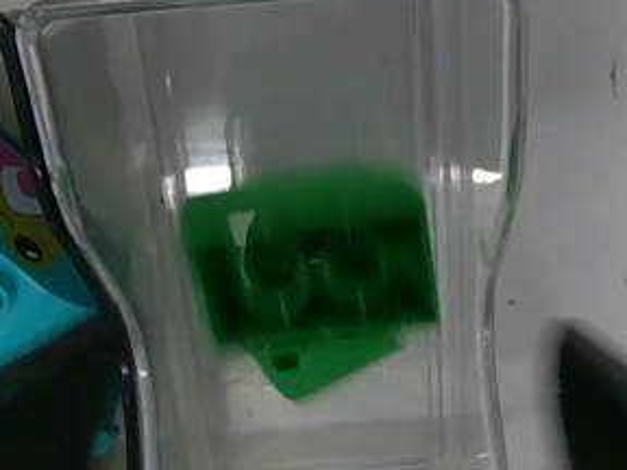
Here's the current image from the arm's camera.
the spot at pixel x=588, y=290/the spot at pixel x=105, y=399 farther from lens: the spot at pixel x=588, y=290
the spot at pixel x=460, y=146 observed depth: 210 millimeters
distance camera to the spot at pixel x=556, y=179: 214 millimeters
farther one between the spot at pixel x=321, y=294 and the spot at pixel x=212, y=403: the spot at pixel x=212, y=403
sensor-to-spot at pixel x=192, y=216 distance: 205 millimeters
